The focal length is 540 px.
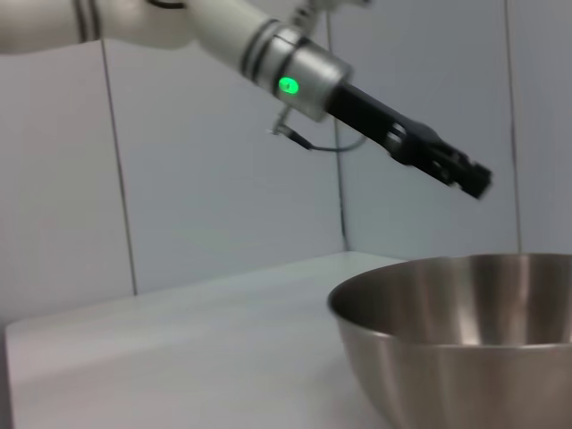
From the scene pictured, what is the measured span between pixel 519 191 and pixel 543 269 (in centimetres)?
29.6

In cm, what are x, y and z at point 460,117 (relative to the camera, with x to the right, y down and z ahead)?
(23.5, -13.7, 76.0)

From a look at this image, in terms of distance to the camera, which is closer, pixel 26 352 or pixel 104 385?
pixel 104 385

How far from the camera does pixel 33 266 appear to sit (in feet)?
2.583

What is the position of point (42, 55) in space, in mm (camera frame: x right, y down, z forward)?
(-353, -226, 773)

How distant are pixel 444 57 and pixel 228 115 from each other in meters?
0.354

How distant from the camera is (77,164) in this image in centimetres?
80.4

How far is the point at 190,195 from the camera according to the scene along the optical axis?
0.886 metres

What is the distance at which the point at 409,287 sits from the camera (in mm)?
447

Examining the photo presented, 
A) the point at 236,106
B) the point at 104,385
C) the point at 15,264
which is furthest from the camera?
the point at 236,106

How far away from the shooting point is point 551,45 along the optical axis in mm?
628

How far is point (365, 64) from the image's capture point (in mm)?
916

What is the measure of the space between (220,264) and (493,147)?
1.542 ft

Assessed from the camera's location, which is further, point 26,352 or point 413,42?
point 413,42

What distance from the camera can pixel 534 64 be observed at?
652mm

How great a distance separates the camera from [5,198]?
76.4 centimetres

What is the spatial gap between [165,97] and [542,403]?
72.1 centimetres
